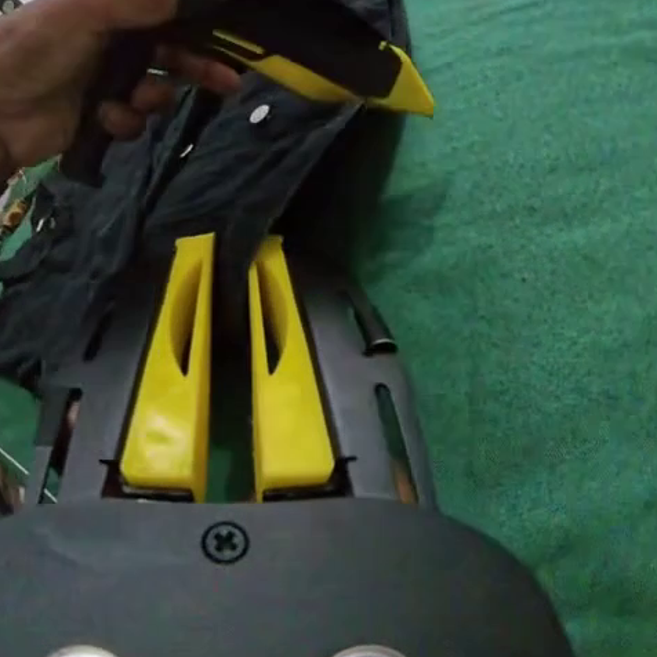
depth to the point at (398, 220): 9.6 in
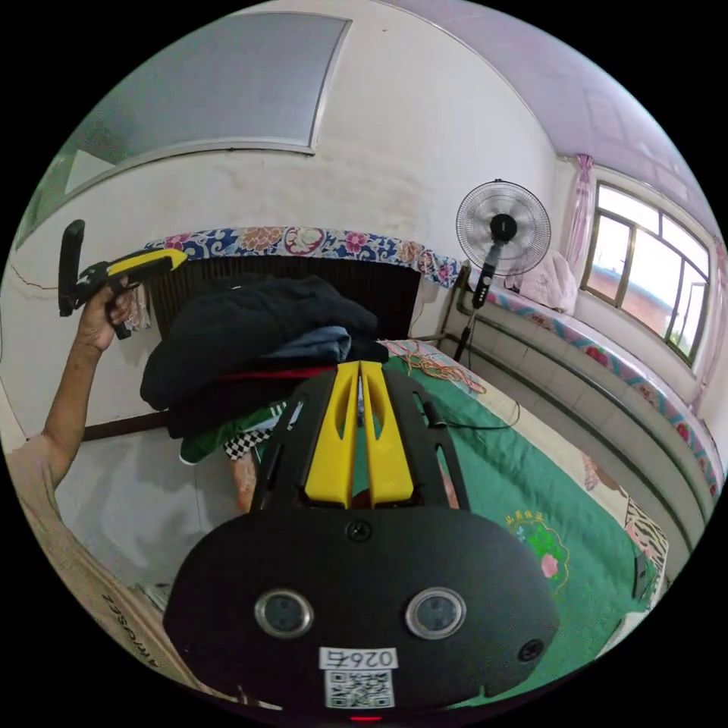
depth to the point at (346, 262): 44.9 in
